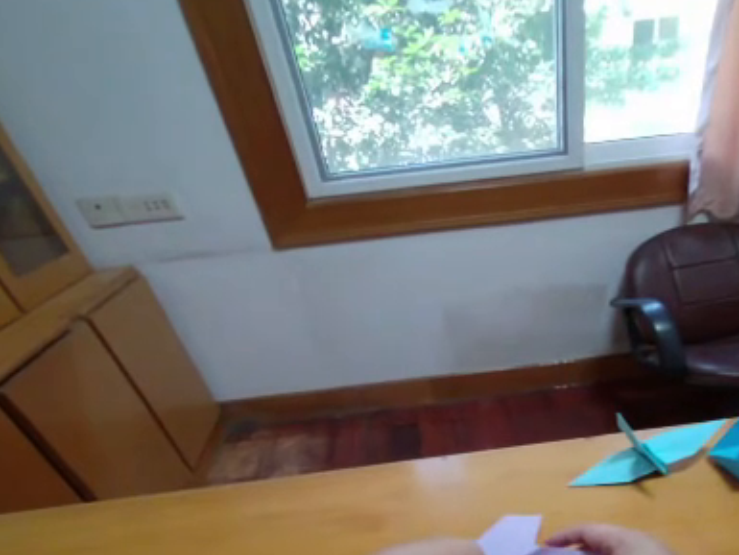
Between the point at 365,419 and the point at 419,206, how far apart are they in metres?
0.864

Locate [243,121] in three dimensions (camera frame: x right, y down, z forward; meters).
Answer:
(-0.283, -0.467, 1.729)

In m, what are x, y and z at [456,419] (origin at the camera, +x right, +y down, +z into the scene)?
(0.269, 0.577, 1.792)

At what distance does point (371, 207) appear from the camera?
1787 millimetres

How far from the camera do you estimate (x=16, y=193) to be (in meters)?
1.809

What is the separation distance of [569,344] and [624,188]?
618 millimetres

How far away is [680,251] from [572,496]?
55.37 inches

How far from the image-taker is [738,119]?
1.599 m

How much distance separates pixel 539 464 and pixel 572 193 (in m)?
1.378

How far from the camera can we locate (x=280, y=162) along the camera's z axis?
1.764 m

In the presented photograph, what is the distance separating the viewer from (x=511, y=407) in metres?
1.873

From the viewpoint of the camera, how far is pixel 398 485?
529 millimetres

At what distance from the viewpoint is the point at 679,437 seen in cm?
50.9

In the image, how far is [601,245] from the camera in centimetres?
181.8

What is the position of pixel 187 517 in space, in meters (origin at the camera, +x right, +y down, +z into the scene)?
(-0.172, 0.291, 0.530)

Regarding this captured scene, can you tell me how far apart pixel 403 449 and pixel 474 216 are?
0.898 metres

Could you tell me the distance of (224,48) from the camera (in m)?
1.649
